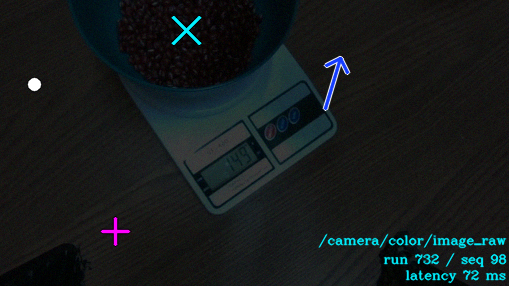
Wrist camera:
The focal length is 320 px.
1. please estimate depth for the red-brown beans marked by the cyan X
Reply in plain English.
From the lens, the red-brown beans marked by the cyan X is about 26.2cm away.
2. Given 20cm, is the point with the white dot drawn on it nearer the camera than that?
no
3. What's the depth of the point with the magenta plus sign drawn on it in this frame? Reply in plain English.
The point with the magenta plus sign drawn on it sits 28.2cm from the camera.
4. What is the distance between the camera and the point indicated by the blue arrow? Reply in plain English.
The point indicated by the blue arrow sits 34.4cm from the camera.
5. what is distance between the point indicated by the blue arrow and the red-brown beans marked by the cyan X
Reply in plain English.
The direct distance between the point indicated by the blue arrow and the red-brown beans marked by the cyan X works out to 17.0cm.
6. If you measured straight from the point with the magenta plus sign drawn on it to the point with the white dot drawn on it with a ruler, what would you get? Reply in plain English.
Taking depth into account, the point with the magenta plus sign drawn on it and the point with the white dot drawn on it are 16.6cm apart.
